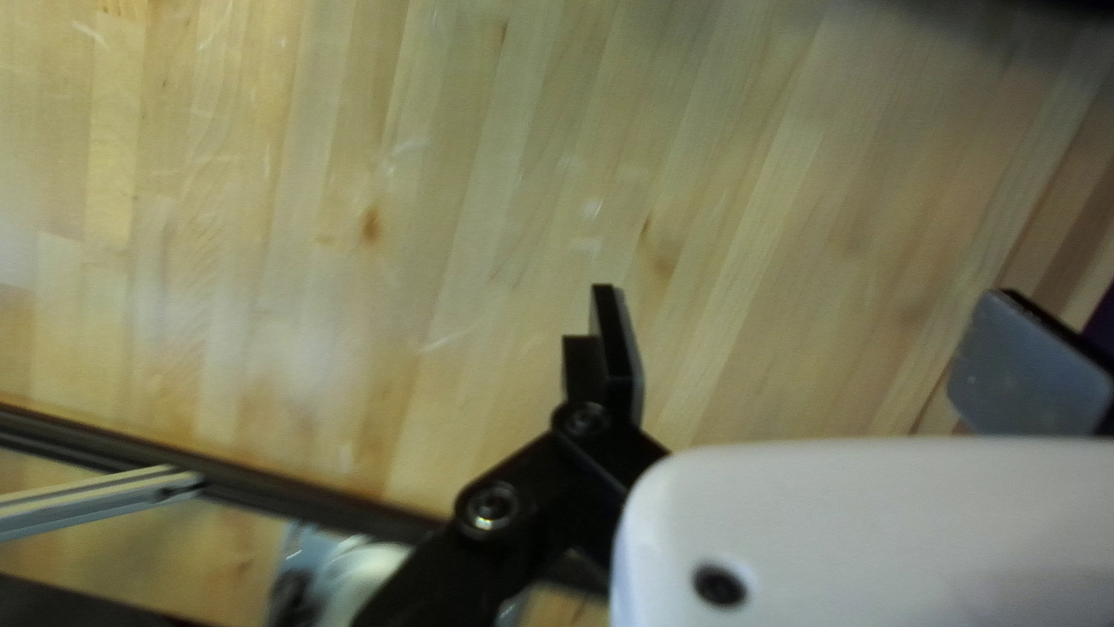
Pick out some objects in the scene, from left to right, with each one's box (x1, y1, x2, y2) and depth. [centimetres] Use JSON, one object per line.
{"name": "silver metal bar", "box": [0, 464, 204, 542], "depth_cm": 41.0}
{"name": "black metal rail", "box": [0, 402, 606, 596], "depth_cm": 41.9}

